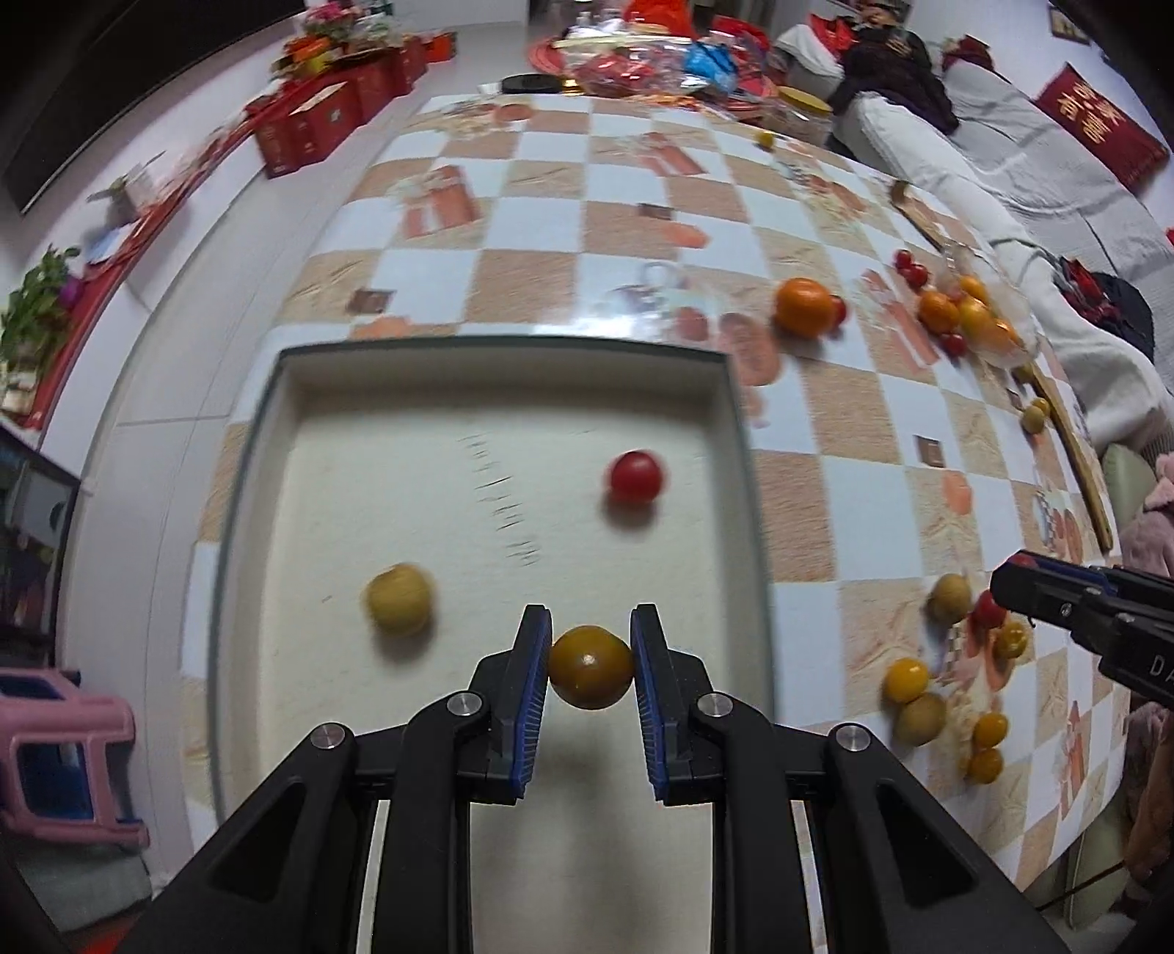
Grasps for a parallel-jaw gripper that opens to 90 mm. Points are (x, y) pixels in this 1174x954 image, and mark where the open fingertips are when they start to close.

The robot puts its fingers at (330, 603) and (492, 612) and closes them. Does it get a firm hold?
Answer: Yes

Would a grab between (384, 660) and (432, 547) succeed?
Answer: Yes

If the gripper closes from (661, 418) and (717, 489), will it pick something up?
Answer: No

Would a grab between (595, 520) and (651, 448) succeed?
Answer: Yes

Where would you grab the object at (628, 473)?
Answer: [[583, 464], [679, 511]]

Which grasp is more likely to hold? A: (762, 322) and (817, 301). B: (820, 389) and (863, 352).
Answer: A

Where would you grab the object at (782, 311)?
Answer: [[756, 289], [838, 347]]

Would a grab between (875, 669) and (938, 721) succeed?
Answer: Yes

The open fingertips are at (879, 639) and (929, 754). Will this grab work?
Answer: Yes

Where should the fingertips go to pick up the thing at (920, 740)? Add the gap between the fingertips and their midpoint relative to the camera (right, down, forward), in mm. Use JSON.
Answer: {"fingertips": [[875, 735], [932, 671]], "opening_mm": 49, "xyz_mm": [152, 97, 163]}

